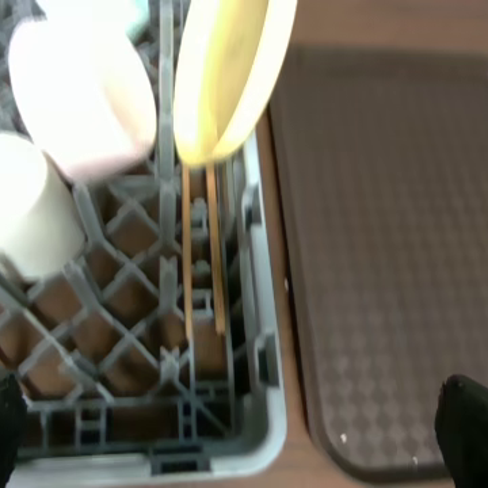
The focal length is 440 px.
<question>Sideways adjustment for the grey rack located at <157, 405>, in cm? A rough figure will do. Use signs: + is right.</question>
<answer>-5</answer>
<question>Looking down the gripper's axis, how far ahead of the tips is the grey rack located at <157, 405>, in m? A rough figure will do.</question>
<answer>0.16</answer>
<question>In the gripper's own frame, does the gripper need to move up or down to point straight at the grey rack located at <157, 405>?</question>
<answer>down</answer>
